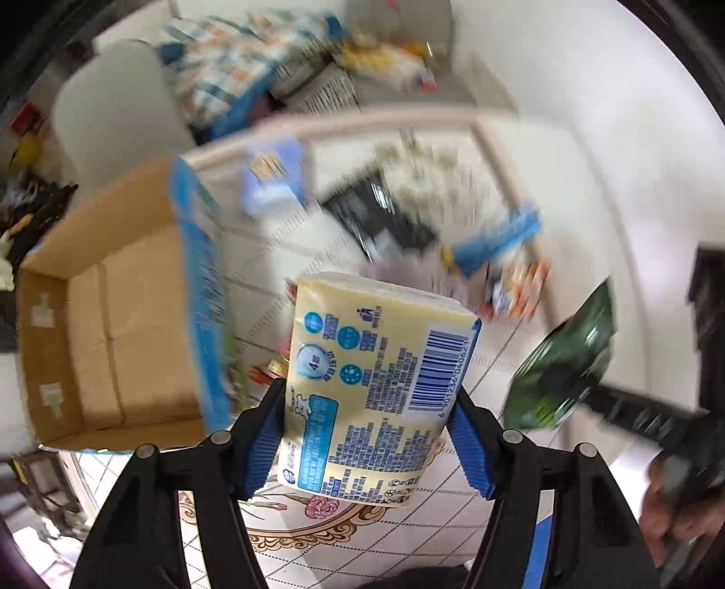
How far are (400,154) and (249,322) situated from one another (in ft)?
0.86

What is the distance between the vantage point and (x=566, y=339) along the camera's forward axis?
0.15 meters

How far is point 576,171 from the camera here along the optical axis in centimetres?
34.1

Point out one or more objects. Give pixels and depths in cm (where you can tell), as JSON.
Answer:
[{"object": "table", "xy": [453, 534], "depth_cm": 24.9}, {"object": "cardboard box", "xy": [105, 325]}]

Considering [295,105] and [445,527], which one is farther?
[295,105]

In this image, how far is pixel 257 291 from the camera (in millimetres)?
268

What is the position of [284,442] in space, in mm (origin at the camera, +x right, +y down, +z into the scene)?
(-30, 51, 93)

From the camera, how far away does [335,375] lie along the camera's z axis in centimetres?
8.6

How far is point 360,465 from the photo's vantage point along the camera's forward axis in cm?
9.2

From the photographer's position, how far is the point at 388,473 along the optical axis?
0.09 metres

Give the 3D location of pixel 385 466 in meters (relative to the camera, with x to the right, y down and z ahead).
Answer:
(0.008, 0.060, 0.093)

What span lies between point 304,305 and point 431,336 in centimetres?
4.1

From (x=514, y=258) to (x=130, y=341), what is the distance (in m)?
0.47

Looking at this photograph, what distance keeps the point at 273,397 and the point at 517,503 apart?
84 mm

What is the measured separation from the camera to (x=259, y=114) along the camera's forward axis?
2.171 ft

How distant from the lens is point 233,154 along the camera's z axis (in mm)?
285

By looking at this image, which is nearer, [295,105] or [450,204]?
[450,204]

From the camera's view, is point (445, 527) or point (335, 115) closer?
point (445, 527)
